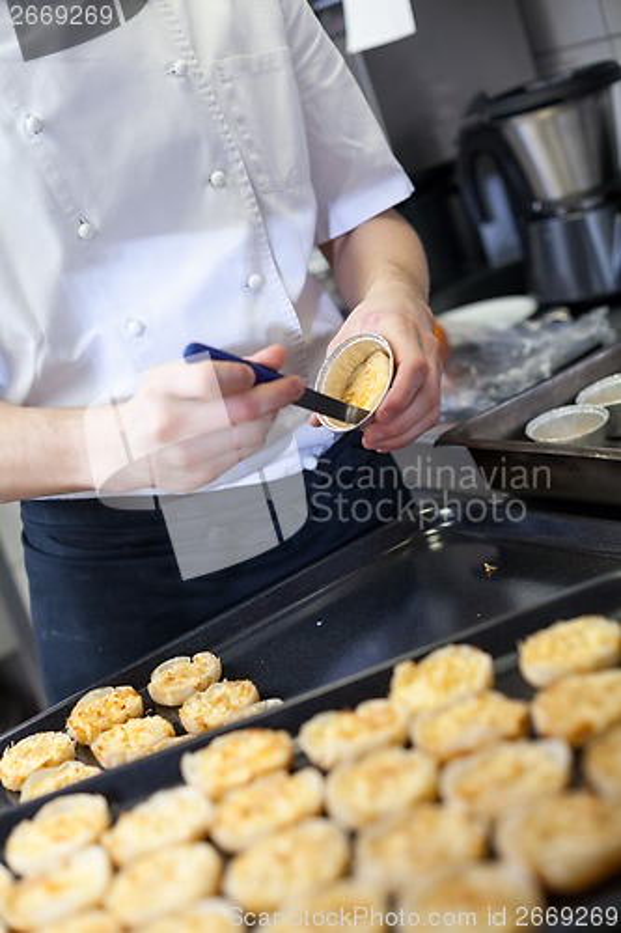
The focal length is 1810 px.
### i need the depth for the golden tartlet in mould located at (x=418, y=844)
95.1 centimetres

